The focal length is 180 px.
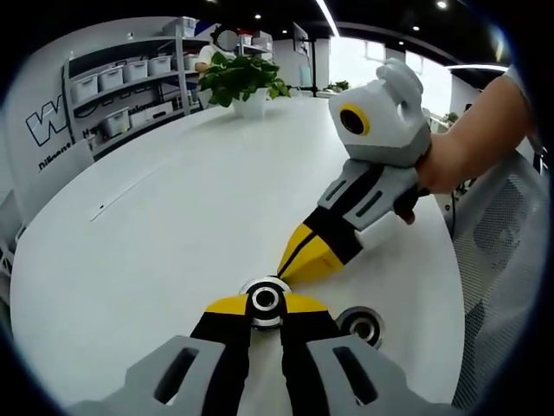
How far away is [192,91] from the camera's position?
203.7 centimetres

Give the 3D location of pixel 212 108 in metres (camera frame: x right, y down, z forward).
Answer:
(-0.412, -0.691, 1.052)

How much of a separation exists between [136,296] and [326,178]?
0.999 feet

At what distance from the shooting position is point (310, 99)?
128.7 centimetres

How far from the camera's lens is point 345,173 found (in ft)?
0.484

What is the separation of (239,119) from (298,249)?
2.206 feet

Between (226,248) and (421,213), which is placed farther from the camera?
(421,213)

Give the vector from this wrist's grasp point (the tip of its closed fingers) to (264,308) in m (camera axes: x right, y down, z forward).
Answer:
(-0.010, 0.011, 0.001)

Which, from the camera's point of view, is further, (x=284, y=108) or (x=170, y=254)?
(x=284, y=108)

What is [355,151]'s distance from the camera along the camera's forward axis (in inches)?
5.22

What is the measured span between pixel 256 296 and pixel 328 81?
578.3 centimetres

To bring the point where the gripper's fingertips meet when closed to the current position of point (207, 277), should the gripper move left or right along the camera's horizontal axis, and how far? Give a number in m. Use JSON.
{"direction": "left", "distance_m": 0.065}

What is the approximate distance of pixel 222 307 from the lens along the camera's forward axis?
8.6 centimetres

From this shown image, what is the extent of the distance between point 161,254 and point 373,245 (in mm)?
234

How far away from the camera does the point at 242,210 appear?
22.8 centimetres

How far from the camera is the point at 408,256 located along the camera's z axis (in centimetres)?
15.9

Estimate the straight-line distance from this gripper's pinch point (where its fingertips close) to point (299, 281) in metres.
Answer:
0.035

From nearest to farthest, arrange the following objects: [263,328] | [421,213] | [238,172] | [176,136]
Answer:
[263,328] < [421,213] < [238,172] < [176,136]

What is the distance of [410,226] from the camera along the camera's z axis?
19.2cm

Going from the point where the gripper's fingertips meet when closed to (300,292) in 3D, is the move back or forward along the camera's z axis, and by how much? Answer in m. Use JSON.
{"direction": "forward", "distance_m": 0.028}

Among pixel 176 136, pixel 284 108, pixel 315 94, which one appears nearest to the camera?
pixel 176 136

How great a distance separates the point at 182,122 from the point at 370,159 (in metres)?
0.940

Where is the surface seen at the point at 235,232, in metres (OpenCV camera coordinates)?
(-0.041, 0.024, 0.198)

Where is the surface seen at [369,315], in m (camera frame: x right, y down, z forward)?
(0.069, 0.075, 0.103)

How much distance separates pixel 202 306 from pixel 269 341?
64mm

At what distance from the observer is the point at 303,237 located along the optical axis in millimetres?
141

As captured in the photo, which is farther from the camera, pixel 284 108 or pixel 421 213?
pixel 284 108
